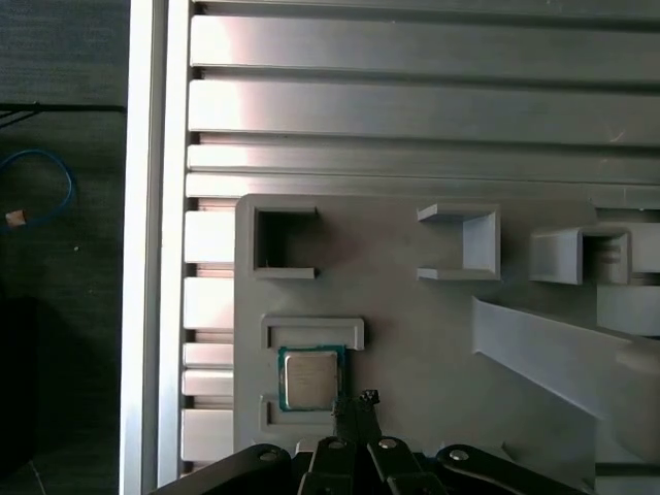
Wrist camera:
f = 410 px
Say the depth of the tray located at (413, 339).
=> The depth is 243 millimeters.
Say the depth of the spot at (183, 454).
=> The depth is 246 millimeters.
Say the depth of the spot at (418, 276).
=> The depth is 242 millimeters.
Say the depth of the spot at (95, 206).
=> The depth is 1092 millimeters.
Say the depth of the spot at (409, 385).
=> The depth is 243 millimeters.
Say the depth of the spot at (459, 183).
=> The depth is 251 millimeters.
